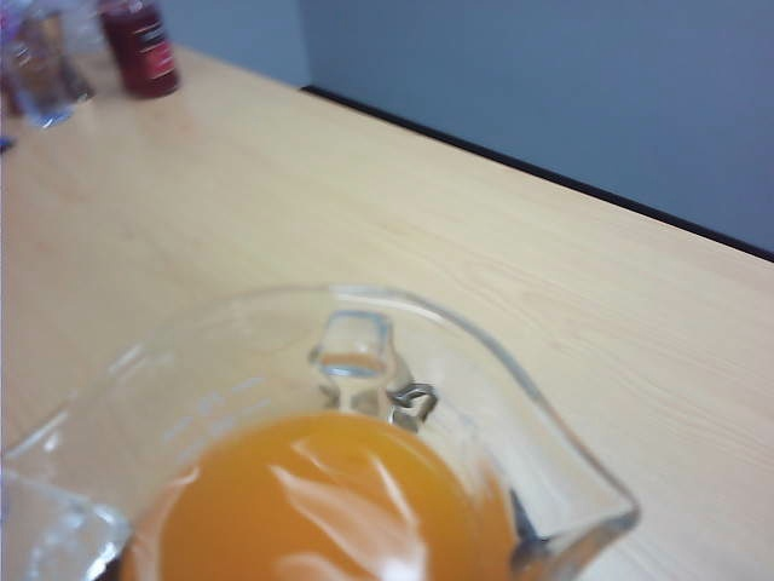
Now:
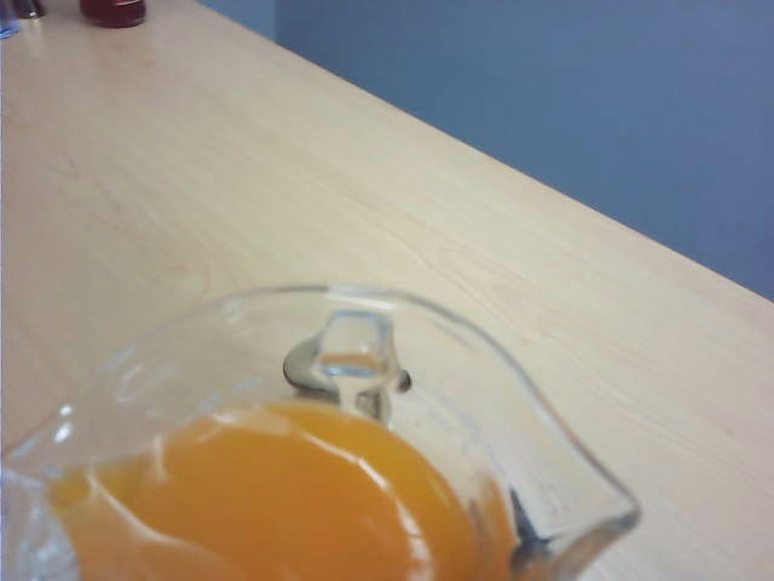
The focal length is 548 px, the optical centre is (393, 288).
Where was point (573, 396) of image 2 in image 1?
[607, 395]
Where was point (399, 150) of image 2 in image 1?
[421, 173]
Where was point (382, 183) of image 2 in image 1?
[406, 207]
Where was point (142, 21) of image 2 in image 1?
[177, 88]
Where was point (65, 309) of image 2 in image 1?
[125, 359]
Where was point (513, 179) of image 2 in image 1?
[535, 186]
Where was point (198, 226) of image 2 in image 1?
[238, 270]
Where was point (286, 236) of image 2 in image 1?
[317, 270]
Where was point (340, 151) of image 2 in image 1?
[364, 183]
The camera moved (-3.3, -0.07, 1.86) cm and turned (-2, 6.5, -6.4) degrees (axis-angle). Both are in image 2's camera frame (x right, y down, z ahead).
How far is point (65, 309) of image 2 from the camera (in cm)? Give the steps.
Match in image 1: (125, 359)
Lens distortion: small
With the camera's turn undone = (125, 359) rotated by (2, -6.5, 6.4) degrees = (38, 308)
Disparity in x = 38 - 65 = -27 px
Pixels from centre = 38 - 393 = -355 px
Depth = (focal length · move right - pixels from centre · move ahead) / disparity = (548 · (-3.3) - (-355) · 1.86) / (-27) = (-1808.4 - (-660.3)) / (-27) = -1148.1 / (-27) = 42.5 cm
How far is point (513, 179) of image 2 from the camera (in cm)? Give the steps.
Match in image 1: (535, 186)
Lens distortion: small
With the camera's turn undone = (535, 186) rotated by (2, -6.5, 6.4) degrees = (482, 182)
Disparity in x = 482 - 513 = -31 px
Pixels from centre = 482 - 393 = 89 px
Depth = (focal length · move right - pixels from centre · move ahead) / disparity = (548 · (-3.3) - 89 · 1.86) / (-31) = (-1808.4 - 165.54) / (-31) = -1973.94 / (-31) = 63.7 cm
